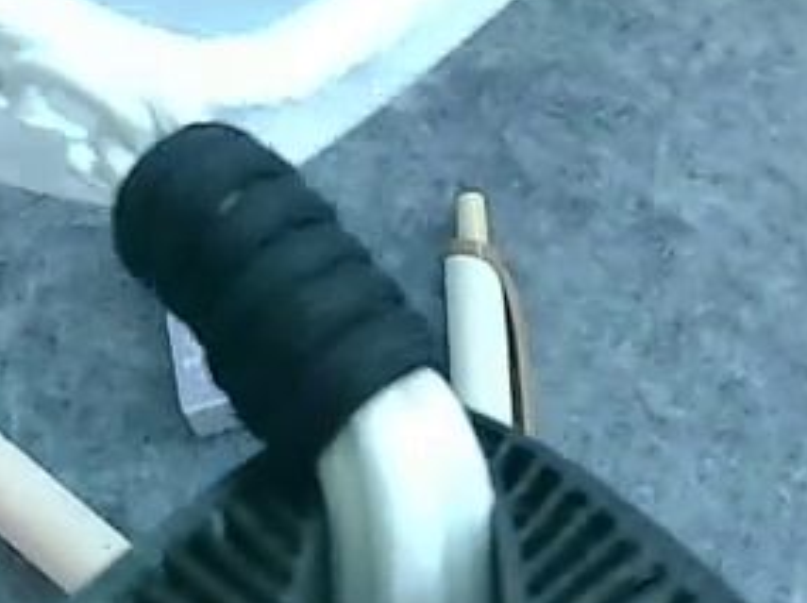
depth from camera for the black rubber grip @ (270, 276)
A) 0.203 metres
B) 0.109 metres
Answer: B)
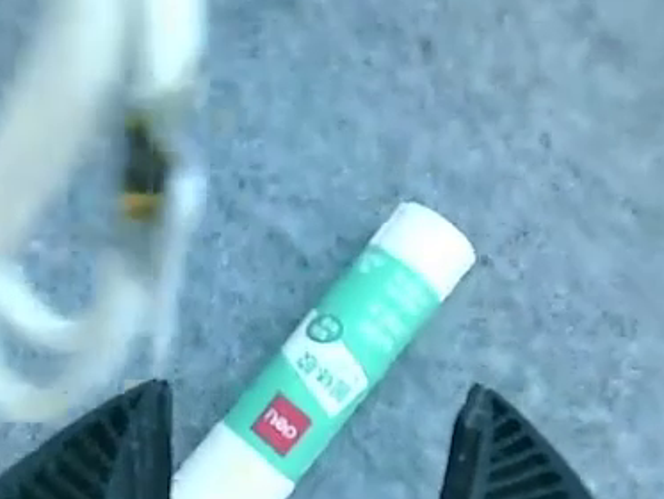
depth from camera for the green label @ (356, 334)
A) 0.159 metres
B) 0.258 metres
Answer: A)
